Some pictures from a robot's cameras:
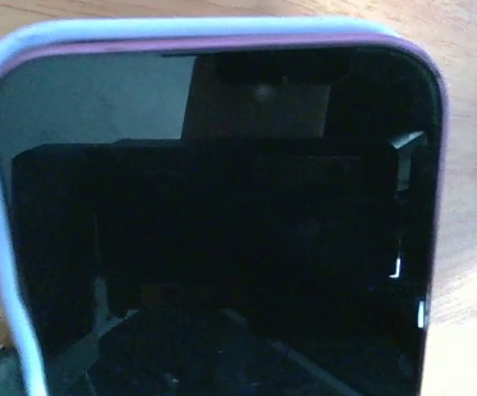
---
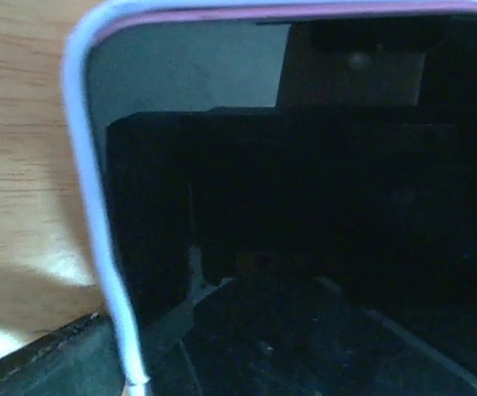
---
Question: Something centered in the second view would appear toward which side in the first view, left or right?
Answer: left

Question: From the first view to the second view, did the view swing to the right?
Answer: no

